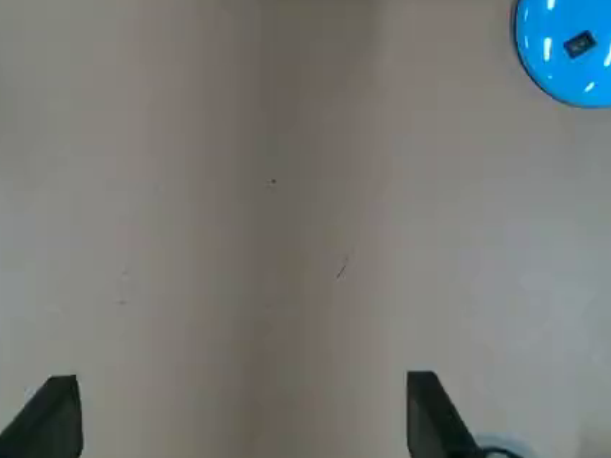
estimated depth of the blue lamp at pixel 600,13:
0.454 m
in-plane offset from the tool axis to the blue lamp at pixel 600,13:
right by 0.272 m and up by 0.158 m
